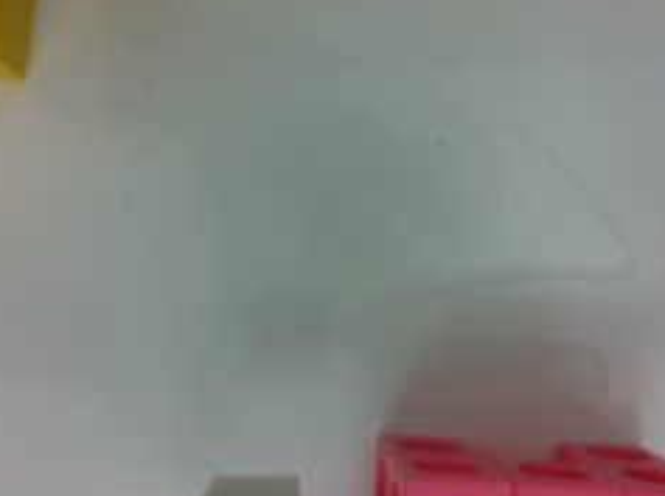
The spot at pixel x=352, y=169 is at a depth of 19.1 cm.
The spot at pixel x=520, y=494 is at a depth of 15.1 cm.
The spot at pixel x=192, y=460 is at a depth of 18.6 cm.
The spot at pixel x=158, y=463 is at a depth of 18.5 cm.
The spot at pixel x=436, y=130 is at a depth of 19.3 cm.
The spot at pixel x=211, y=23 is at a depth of 19.1 cm.
